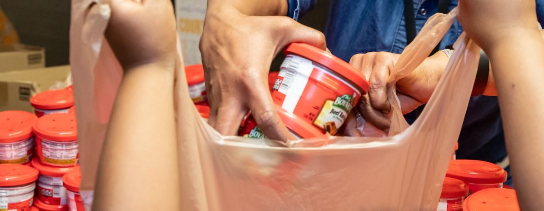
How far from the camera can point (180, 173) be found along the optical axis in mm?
763

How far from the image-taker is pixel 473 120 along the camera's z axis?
1.30 m

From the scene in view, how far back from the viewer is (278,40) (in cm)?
88

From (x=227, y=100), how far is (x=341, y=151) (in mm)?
162

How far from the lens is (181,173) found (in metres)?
0.77

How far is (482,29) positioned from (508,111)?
9 centimetres

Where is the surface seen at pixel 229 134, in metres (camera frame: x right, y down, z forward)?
(-0.05, 0.03, 0.83)

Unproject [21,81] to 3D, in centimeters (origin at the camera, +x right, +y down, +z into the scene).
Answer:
(-74, -7, 214)

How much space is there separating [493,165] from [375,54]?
0.30 m

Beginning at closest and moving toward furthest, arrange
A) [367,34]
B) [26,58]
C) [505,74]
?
[505,74]
[367,34]
[26,58]

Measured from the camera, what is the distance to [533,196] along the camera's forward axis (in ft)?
1.96

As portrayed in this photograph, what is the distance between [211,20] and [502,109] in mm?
473

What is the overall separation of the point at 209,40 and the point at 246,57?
0.39 ft

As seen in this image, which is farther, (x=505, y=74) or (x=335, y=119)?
(x=335, y=119)

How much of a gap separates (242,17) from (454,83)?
30 centimetres

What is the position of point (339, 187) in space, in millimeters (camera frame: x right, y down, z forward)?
(80, 98, 814)

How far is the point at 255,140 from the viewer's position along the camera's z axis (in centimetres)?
79

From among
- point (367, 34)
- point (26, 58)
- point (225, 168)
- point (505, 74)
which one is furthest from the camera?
point (26, 58)

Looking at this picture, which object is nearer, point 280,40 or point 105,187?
point 105,187

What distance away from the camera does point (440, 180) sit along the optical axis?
857 mm

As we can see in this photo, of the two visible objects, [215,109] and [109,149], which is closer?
[109,149]

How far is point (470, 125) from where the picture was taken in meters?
1.32

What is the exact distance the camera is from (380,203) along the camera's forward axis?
33.1 inches
